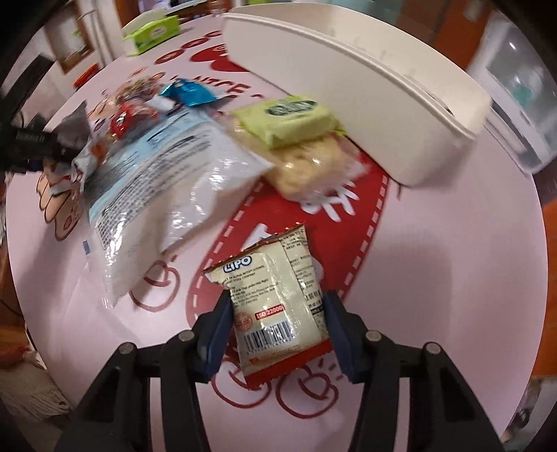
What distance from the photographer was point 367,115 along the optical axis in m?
0.134

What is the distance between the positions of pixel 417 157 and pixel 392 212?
0.164 feet

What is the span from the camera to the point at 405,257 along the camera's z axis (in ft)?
0.470

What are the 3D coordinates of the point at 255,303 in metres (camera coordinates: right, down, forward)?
(-0.013, 0.035, 0.114)

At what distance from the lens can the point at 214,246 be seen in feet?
0.462

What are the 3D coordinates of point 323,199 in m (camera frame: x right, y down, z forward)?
(0.033, -0.030, 0.154)

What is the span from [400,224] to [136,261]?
0.194 metres

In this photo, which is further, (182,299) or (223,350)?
(182,299)

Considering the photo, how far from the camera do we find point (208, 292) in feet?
0.429

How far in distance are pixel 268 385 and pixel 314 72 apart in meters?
0.241

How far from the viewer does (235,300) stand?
0.377ft

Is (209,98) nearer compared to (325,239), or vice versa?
(325,239)

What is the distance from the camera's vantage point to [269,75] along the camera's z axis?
0.612 feet

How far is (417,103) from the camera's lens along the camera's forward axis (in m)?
0.090

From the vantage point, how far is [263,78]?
0.653 feet

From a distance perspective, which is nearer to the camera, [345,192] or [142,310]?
[142,310]

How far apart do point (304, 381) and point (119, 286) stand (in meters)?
0.135

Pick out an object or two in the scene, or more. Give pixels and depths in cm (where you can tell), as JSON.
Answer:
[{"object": "cream Lipo biscuit packet", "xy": [278, 296], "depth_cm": 11.5}, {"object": "large clear white bag", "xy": [167, 174]}, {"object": "beige cracker pack", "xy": [313, 167], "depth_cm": 12.9}, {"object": "white oval basket", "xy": [365, 104], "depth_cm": 12.6}, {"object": "green tissue box", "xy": [153, 34]}, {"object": "green packet", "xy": [292, 118], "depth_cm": 11.7}]
